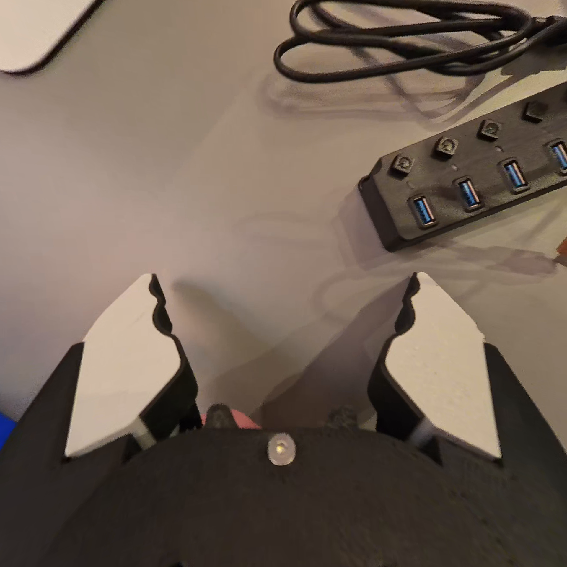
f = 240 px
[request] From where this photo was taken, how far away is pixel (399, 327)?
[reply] 9.7 centimetres
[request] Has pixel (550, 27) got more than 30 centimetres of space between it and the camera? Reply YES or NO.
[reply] NO
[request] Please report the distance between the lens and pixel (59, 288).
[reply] 14.8 centimetres
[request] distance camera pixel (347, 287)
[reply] 13.6 centimetres
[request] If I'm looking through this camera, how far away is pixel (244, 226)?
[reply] 14.3 centimetres
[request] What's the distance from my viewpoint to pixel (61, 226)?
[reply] 15.1 centimetres
